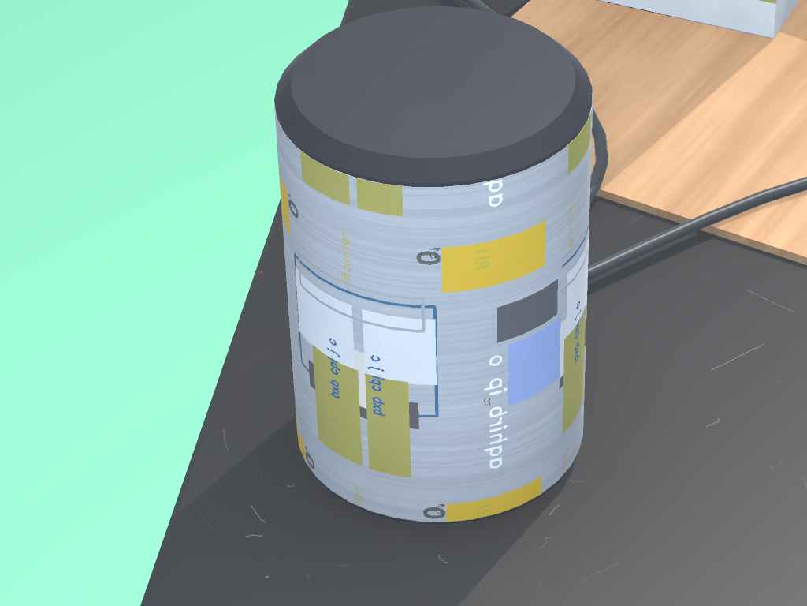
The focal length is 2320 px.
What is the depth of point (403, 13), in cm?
56.1
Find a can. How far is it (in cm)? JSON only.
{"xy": [436, 260], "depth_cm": 52.3}
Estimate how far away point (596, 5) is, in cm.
77.3
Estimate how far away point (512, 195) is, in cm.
51.7
